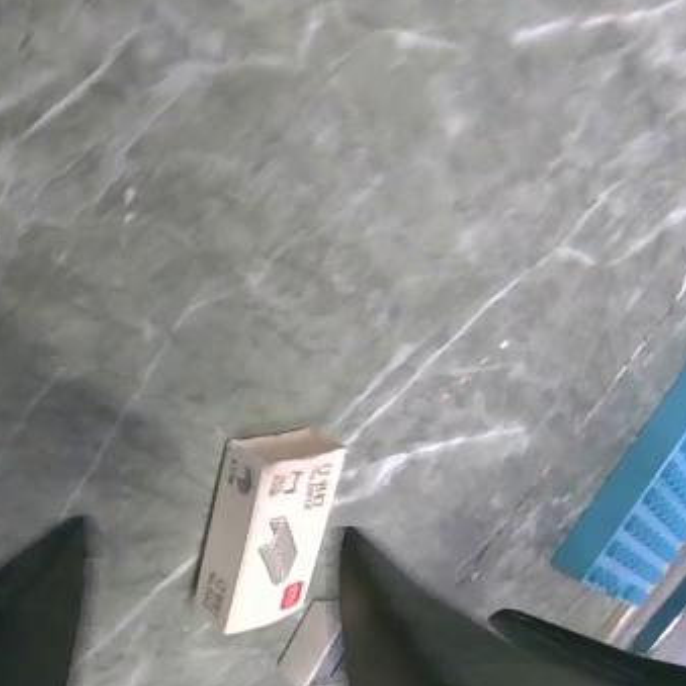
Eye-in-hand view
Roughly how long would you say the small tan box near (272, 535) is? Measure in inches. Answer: About 2.3 inches
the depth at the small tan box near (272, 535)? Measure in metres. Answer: About 0.210 metres
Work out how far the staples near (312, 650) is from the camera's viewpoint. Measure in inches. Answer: About 11.4 inches
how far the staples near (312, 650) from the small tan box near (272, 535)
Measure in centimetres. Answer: About 9.6 centimetres
